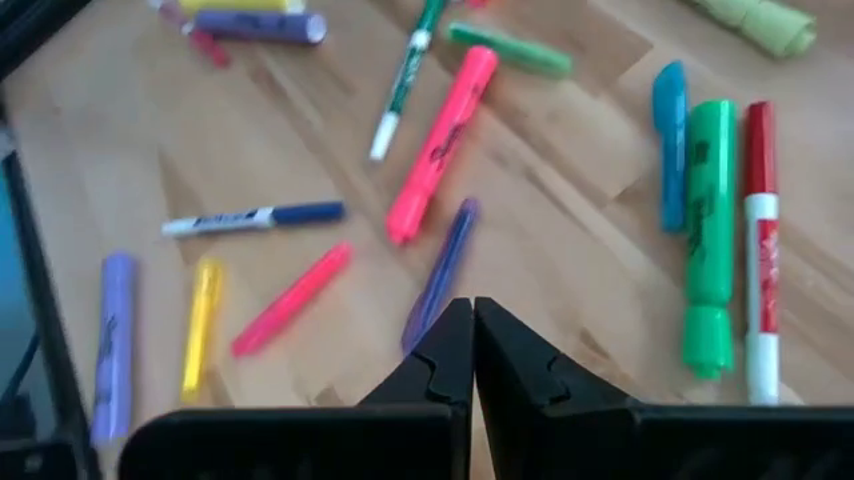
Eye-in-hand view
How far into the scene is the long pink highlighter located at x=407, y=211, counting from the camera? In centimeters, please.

That's 23.2 centimeters.

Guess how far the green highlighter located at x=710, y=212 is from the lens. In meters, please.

Roughly 0.184 meters.

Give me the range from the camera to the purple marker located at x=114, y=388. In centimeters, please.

The camera is 25.5 centimeters from the purple marker located at x=114, y=388.

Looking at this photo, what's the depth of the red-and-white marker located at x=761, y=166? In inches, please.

Maybe 7.5 inches.

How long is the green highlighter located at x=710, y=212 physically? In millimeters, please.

Best guess, 125 millimeters.

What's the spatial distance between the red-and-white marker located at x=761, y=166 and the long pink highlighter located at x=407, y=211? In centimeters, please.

I'd say 16.6 centimeters.

